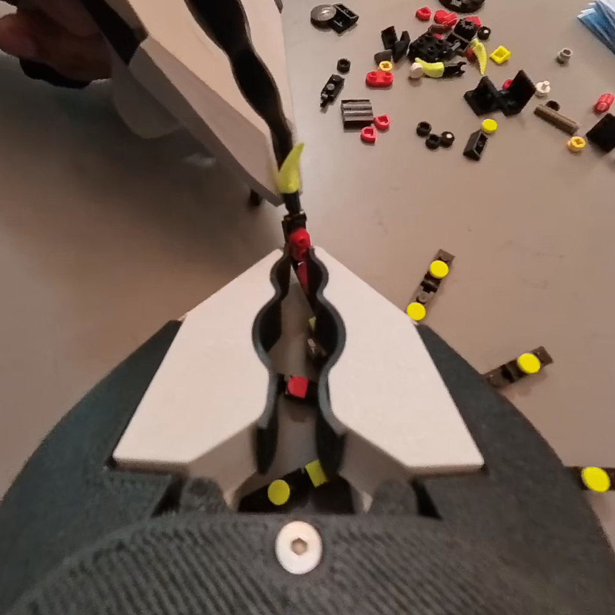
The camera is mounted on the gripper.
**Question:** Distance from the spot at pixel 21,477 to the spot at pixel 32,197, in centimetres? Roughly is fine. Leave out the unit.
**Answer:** 17

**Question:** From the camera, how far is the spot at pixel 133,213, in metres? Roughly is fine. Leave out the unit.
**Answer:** 0.18

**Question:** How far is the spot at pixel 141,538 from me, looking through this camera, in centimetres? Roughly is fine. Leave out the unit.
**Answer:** 5

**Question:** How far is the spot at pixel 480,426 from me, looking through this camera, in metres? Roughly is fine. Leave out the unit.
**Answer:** 0.07

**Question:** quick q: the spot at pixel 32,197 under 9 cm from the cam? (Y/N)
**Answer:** N

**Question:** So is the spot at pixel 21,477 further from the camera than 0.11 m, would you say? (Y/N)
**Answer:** N

